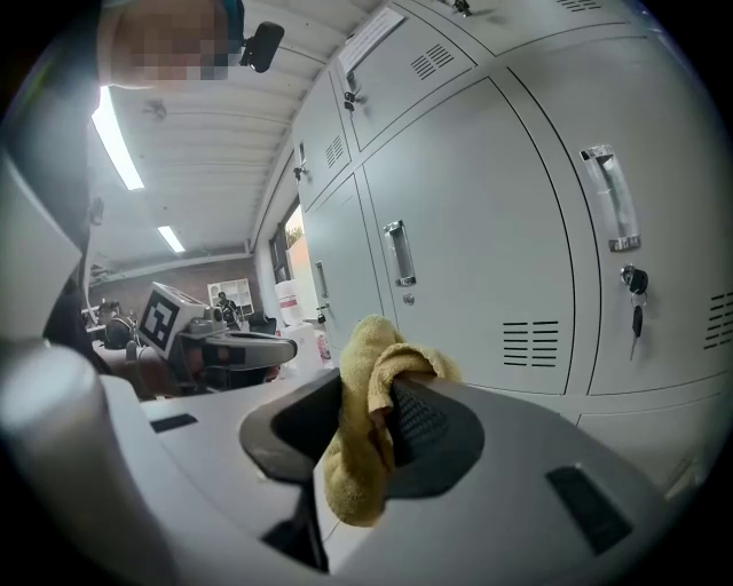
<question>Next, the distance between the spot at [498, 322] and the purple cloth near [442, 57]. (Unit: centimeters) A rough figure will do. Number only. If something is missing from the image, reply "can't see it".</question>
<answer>can't see it</answer>
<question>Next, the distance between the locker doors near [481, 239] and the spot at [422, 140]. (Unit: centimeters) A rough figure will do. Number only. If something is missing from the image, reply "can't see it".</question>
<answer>18</answer>
